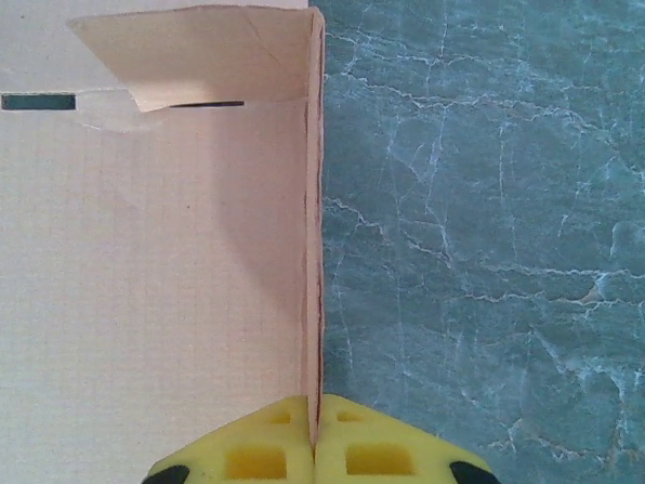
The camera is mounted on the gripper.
I need the approach-axis distance from the fingertips to the paper box seen at (143, 265). Answer in inches. Round it. Just the number.
2
With respect to the gripper, is the paper box seen at (143, 265) located on the left or on the right?
left
